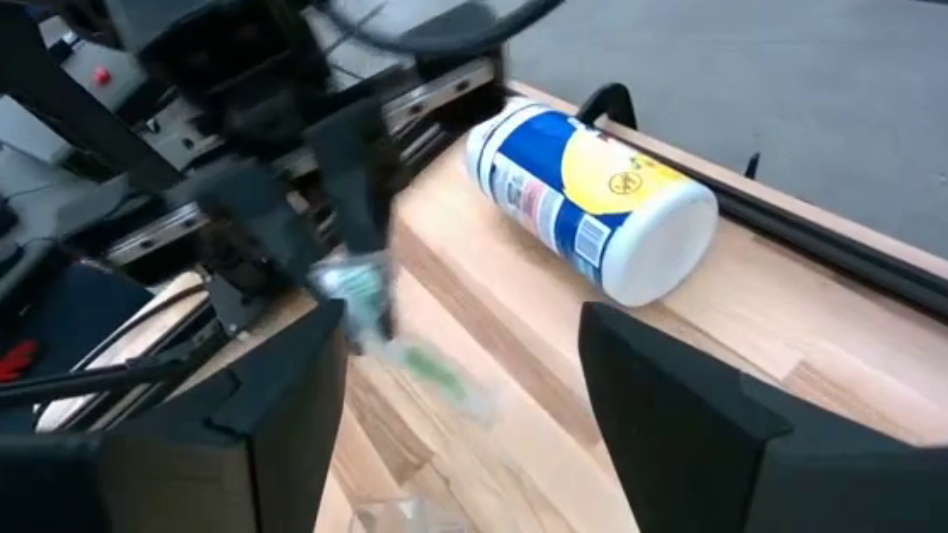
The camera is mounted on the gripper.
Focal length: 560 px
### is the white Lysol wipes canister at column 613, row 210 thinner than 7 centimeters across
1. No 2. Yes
1

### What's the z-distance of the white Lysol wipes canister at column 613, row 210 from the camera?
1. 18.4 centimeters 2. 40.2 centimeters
2

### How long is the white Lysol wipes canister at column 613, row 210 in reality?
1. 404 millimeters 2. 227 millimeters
2

